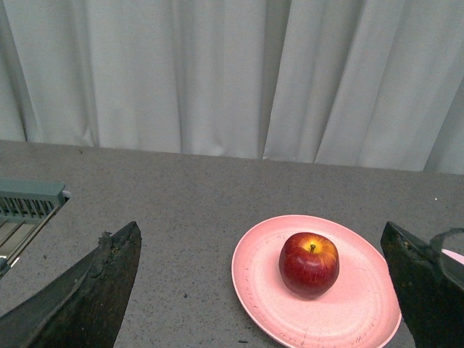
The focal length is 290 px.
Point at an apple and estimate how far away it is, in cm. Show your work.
Location: (308, 259)
Edges: (308, 232), (308, 298)
Size in the image = 298 - 232 = 66 px
Real size ≈ 8.4 cm
Depth = focal length × real size / size in the image = 290 × 8.4 / 66 = 36.9 cm
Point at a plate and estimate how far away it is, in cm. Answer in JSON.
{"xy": [357, 315], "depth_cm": 37.1}
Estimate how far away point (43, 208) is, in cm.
58.2
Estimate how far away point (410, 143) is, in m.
0.660
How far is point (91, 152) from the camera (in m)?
0.700
